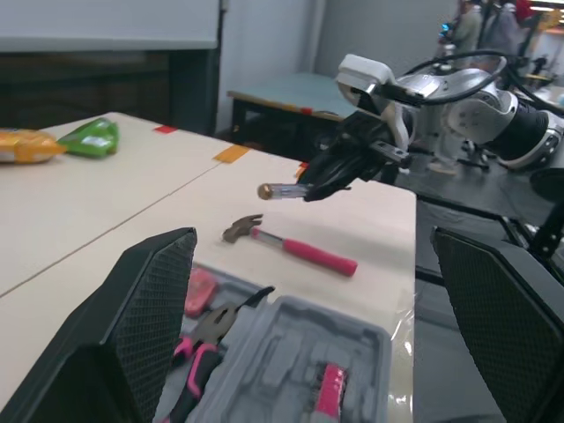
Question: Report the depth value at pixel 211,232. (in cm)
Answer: About 47.5 cm from the camera.

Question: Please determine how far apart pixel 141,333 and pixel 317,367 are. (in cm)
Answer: I get 26.0 cm.

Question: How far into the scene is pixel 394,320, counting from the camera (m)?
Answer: Roughly 0.377 m from the viewpoint.

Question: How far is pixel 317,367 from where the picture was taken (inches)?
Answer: Depth: 11.6 in.

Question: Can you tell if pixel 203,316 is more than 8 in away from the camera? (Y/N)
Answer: Y.

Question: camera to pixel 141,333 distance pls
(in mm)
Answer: About 65 mm.

